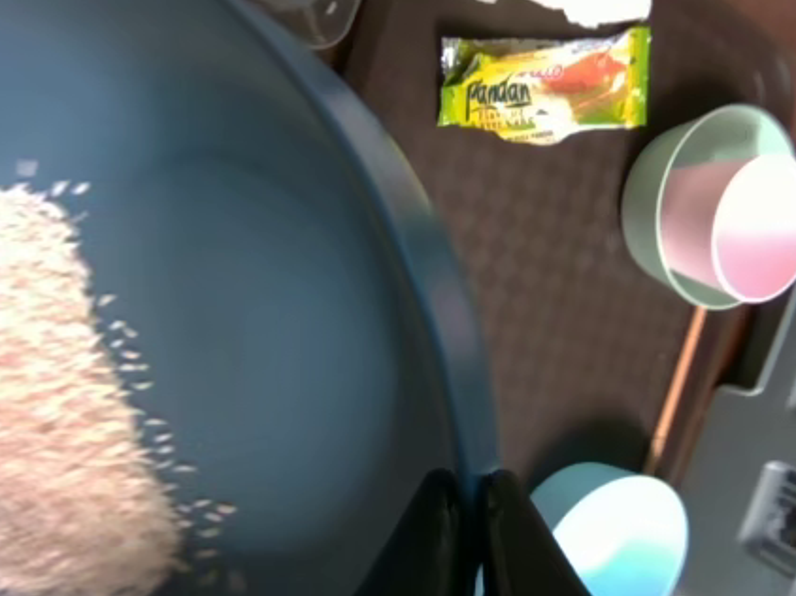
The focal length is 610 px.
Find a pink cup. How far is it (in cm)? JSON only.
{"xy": [742, 204], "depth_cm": 31.4}
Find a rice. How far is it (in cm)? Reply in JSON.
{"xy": [8, 487], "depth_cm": 14.1}
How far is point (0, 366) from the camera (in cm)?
14.2
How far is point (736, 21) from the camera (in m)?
0.398
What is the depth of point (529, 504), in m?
0.079
